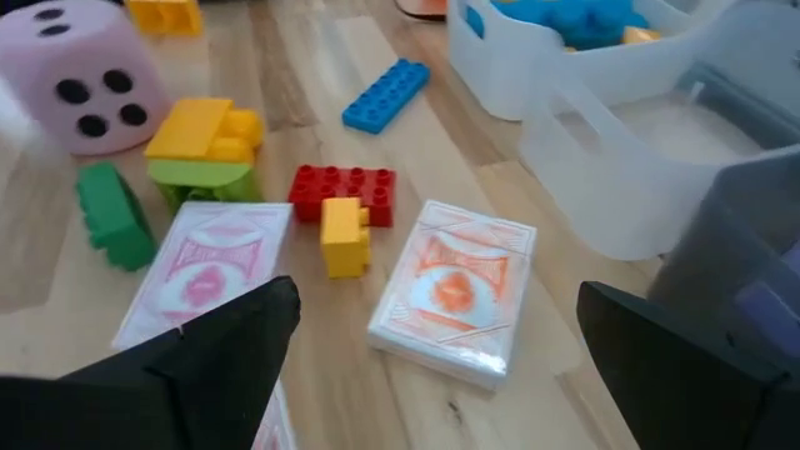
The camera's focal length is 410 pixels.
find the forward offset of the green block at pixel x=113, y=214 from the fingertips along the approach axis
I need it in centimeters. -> 11.0 cm
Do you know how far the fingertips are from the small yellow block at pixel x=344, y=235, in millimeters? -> 109 mm
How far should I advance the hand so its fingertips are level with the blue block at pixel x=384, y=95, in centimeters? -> 25.4 cm
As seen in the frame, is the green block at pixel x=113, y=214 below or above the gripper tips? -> Above
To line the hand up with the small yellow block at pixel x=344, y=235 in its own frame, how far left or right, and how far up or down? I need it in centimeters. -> Left: 4.0 cm, then down: 2.2 cm
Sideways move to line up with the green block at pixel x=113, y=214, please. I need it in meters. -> Left: 0.166 m
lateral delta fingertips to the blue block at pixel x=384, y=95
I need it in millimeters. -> Left: 24 mm
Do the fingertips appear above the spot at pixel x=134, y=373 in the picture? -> Yes
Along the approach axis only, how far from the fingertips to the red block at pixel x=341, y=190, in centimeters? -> 14.4 cm
